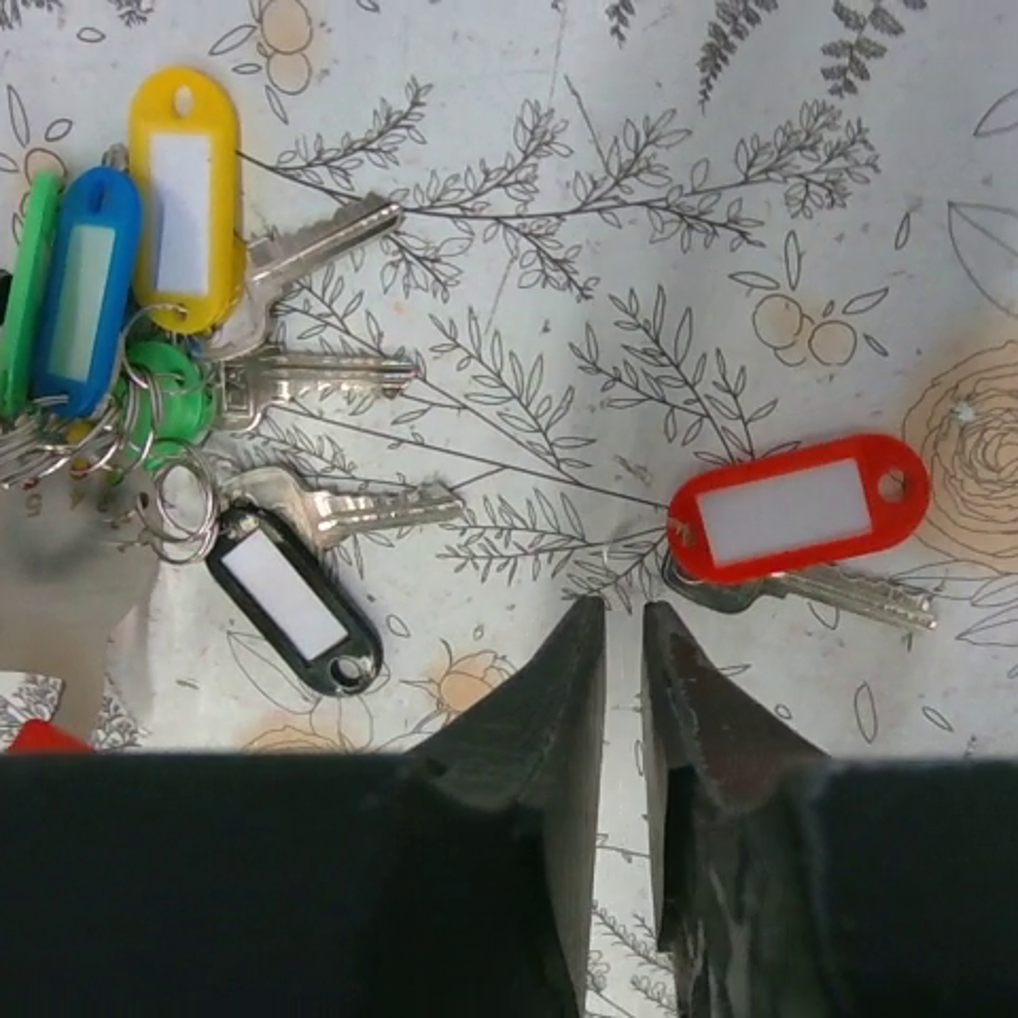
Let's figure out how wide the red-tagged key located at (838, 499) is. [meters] Roughly 0.022 m.
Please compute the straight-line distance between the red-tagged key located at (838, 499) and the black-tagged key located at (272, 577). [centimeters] Roughly 11.8 cm.
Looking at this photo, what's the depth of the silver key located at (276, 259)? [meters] Roughly 0.161 m.
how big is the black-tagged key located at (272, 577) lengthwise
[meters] Roughly 0.048 m.
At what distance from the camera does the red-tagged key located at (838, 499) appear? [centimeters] Roughly 15.5 cm.
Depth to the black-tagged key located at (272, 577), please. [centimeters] Roughly 17.7 cm.
